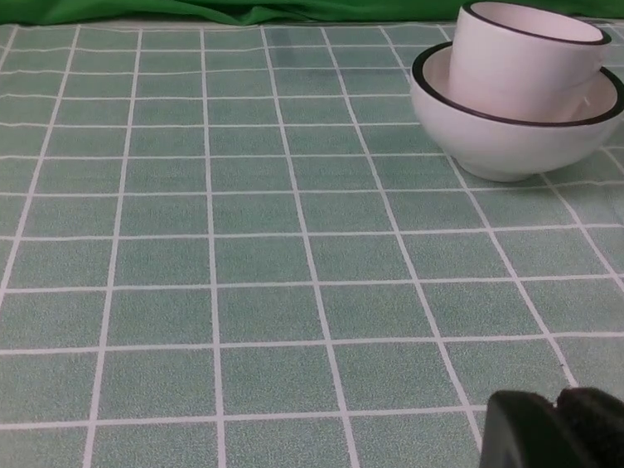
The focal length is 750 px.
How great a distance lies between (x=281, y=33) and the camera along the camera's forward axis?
59.7 centimetres

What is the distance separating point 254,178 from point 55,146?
0.399 ft

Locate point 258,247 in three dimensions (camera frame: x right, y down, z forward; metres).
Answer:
(-0.027, 0.007, 0.370)

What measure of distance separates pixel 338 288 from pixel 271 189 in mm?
89

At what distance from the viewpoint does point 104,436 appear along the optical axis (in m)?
0.27

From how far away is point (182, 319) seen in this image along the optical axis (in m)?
0.32

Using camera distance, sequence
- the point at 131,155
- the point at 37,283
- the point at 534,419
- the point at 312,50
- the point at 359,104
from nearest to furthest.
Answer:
1. the point at 534,419
2. the point at 37,283
3. the point at 131,155
4. the point at 359,104
5. the point at 312,50

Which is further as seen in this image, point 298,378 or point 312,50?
point 312,50

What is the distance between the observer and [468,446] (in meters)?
0.28

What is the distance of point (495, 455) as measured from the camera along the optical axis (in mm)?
112

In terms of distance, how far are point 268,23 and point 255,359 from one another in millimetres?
378

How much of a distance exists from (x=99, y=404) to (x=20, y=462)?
0.04 meters

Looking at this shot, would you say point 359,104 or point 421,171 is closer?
point 421,171

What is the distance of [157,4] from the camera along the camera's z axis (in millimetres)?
595

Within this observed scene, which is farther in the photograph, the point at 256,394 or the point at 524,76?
the point at 524,76

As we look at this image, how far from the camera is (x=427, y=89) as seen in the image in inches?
15.98

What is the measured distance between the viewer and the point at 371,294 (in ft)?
1.14

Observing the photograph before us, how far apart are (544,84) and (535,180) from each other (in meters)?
0.07

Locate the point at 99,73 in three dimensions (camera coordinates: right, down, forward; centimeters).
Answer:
(-14.9, -11.3, 51.9)

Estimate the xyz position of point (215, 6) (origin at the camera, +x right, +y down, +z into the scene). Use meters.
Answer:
(-0.078, -0.184, 0.608)

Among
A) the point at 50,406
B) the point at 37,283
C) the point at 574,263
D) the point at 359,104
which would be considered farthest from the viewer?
the point at 359,104

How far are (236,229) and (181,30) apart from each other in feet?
0.90

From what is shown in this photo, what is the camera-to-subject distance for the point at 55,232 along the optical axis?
366 millimetres
